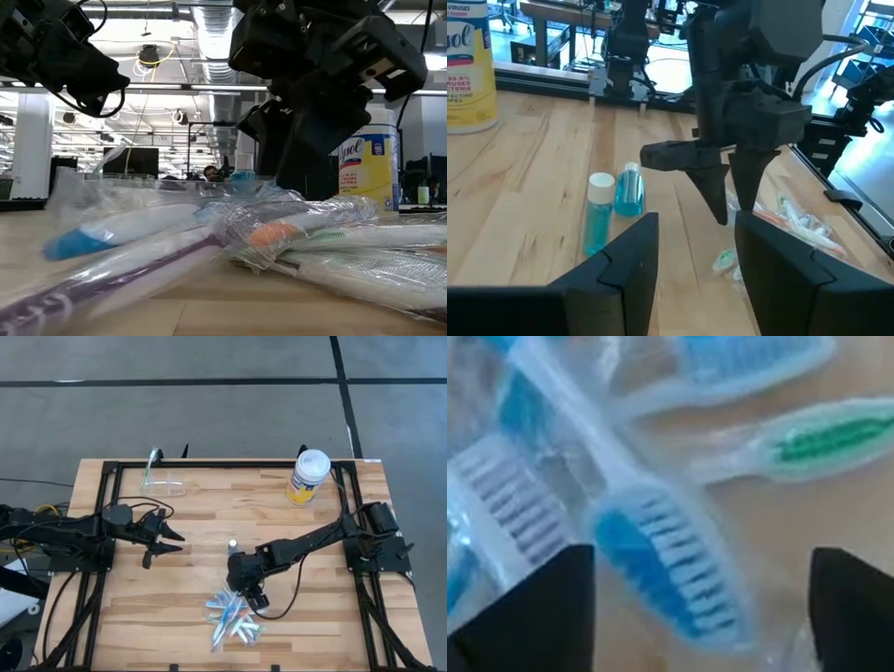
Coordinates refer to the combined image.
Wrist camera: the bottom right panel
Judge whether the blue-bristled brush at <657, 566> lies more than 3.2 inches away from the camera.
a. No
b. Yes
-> b
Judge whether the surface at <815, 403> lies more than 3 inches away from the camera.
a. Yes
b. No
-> a
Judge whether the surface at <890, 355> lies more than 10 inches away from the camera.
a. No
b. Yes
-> a
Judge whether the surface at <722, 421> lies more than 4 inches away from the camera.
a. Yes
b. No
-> a
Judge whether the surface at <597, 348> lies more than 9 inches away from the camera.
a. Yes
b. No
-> b
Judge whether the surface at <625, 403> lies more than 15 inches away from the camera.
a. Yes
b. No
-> b
